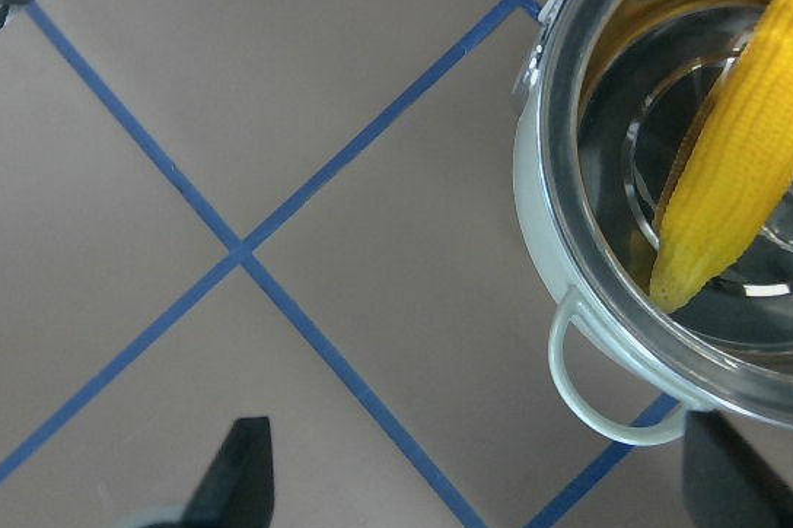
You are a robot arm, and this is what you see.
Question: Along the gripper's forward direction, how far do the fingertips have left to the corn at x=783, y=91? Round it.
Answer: ~0.17 meters

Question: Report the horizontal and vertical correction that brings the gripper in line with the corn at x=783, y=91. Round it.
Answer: 0.16 meters to the right, 0.09 meters up

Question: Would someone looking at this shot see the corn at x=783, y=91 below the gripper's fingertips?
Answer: no

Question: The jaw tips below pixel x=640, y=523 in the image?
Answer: no

